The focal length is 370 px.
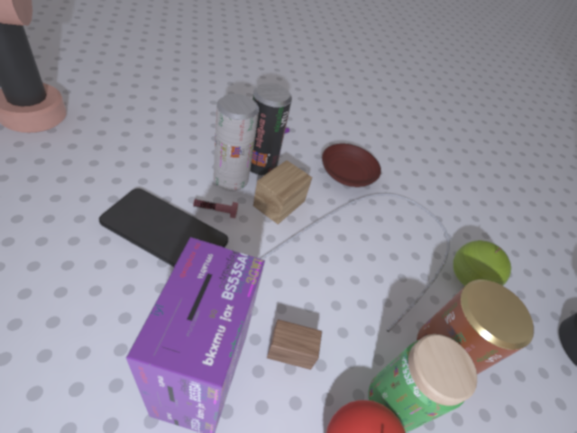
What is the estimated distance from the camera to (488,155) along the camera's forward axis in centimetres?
74.3

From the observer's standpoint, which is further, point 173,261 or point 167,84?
point 167,84

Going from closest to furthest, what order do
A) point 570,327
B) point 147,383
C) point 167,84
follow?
point 147,383 < point 570,327 < point 167,84

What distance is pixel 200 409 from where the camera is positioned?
28.3 cm

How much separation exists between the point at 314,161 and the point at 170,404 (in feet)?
1.432

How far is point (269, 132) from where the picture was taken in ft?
1.697

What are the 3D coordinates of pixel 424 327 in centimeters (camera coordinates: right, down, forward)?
(16.1, 13.1, 44.1)

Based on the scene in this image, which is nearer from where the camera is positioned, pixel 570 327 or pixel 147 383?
pixel 147 383

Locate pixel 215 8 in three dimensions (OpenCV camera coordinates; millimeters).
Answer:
(-185, -531, 951)

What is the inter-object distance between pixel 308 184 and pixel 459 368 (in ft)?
0.990

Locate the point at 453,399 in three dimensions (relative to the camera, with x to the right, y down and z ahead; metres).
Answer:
(0.132, 0.146, 0.297)

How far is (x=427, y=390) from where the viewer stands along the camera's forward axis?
11.89 inches

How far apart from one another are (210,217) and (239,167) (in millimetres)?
80

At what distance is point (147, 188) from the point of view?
52.7 centimetres

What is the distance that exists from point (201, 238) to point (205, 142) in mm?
203

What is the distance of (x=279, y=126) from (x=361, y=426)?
370 mm

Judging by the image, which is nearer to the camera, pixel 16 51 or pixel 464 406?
pixel 464 406

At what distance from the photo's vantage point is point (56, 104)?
556 mm

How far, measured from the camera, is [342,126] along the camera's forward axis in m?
0.714

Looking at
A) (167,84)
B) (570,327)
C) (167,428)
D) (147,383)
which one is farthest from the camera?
(167,84)

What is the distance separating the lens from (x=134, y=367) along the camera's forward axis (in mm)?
244

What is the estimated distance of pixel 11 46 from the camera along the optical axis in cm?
47.7

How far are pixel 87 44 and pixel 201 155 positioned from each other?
38.3 centimetres
